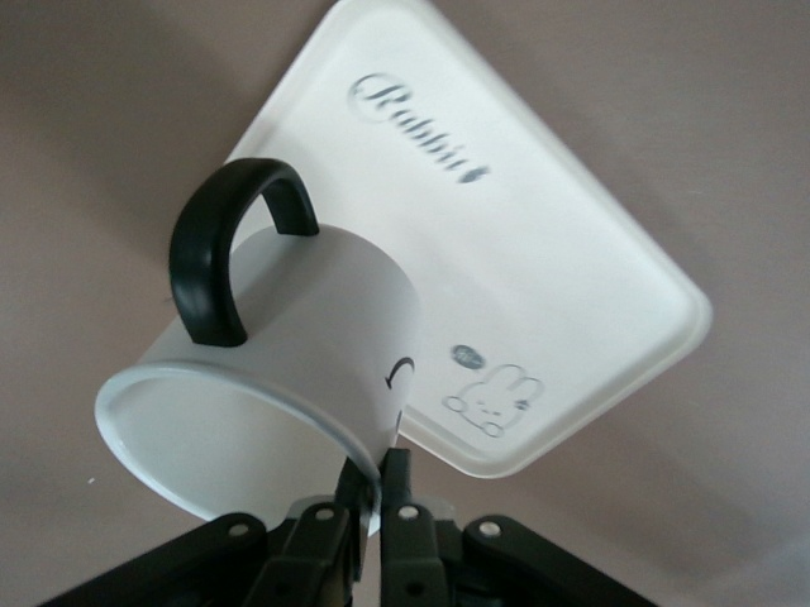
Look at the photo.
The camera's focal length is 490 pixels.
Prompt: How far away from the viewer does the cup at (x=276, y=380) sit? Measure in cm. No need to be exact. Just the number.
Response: 12

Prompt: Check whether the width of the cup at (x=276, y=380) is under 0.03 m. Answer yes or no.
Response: no

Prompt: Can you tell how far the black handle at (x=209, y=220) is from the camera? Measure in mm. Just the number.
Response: 117

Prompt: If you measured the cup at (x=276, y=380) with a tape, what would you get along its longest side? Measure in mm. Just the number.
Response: 114

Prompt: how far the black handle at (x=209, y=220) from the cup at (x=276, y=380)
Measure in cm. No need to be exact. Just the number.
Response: 4

